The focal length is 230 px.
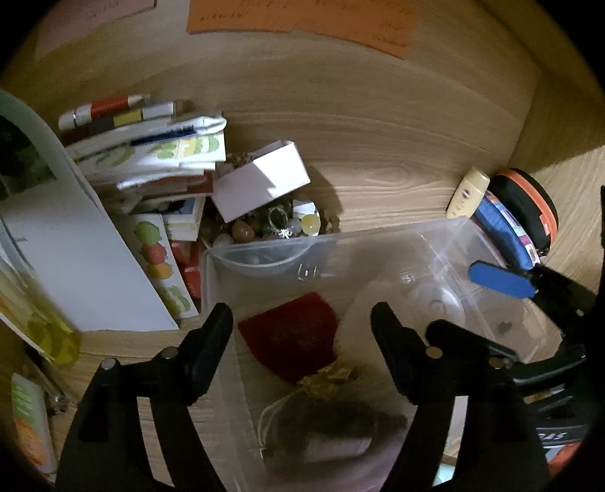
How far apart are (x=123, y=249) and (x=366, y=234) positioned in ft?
0.558

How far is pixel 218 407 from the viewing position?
0.279 ft

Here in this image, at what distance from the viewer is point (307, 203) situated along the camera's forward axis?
0.697 ft

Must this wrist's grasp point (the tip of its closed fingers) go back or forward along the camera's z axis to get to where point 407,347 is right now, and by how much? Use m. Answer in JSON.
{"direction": "back", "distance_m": 0.055}

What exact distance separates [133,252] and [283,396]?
0.146 m

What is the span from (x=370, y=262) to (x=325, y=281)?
0.048m

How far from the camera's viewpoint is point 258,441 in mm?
121

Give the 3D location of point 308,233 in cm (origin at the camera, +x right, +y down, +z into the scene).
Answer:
(0.5, -1.0, 19.9)

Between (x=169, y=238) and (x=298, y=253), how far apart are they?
9.4 cm

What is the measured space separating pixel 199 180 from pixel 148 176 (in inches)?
1.14

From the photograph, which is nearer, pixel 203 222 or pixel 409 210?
pixel 203 222

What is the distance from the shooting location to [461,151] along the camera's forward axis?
0.272 metres

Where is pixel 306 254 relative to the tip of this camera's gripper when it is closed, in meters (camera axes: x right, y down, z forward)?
(0.004, -0.027, 0.051)

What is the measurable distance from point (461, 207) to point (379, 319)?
1.031ft

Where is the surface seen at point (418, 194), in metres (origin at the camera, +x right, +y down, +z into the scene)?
(0.177, -0.077, 0.317)

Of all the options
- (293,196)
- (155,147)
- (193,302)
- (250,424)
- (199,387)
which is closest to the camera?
(199,387)

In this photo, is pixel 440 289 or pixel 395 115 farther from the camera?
pixel 395 115

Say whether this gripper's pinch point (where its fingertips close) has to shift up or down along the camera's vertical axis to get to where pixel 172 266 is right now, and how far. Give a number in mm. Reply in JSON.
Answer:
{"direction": "up", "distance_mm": 20}

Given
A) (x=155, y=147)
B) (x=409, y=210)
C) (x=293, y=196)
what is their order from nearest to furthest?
(x=155, y=147), (x=293, y=196), (x=409, y=210)

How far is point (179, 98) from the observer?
0.153m

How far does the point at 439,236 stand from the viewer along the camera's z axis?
9.17 inches

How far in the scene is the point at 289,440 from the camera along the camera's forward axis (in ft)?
0.395

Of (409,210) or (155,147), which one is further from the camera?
(409,210)

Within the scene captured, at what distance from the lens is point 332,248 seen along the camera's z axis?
184 millimetres

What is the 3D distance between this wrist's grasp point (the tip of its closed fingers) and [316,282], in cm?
9.2

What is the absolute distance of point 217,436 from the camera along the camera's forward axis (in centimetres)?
11.9

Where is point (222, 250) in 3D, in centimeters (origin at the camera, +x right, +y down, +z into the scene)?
(-5.4, 0.4, 15.1)
